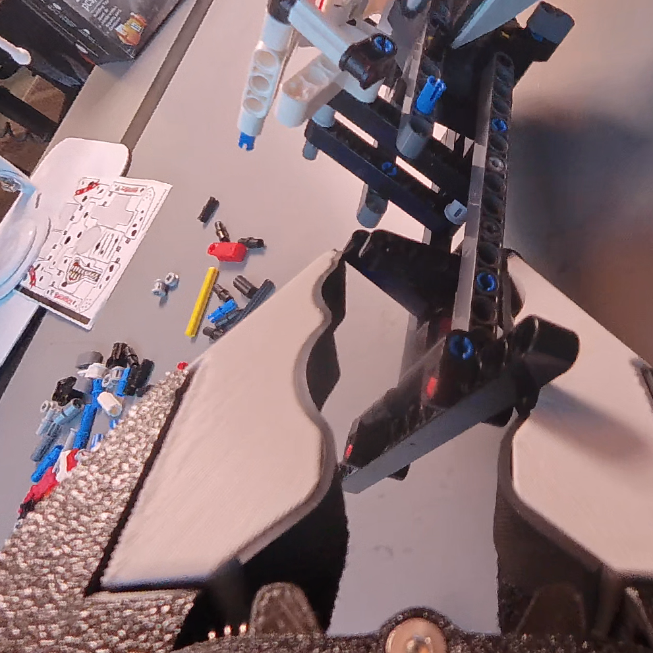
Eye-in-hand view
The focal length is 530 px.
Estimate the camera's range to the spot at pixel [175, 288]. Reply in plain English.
The distance from the camera to the spot at pixel [175, 288] is 32.8 cm.

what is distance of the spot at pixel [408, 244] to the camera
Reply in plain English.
In this image, the depth of the spot at pixel [408, 244] is roughly 12.8 cm.

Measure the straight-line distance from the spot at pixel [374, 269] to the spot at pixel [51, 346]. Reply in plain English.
Between the spot at pixel [374, 269] and the spot at pixel [51, 346], the distance is 32.4 cm.

